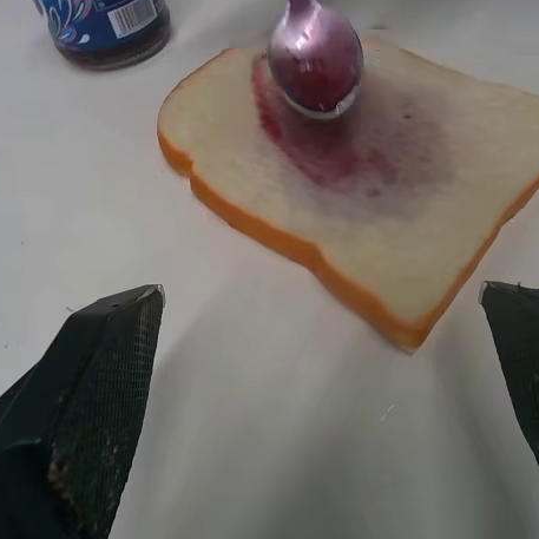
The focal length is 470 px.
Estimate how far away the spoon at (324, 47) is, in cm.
13.6
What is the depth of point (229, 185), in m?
0.150
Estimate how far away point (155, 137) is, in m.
0.187
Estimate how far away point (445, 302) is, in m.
0.122
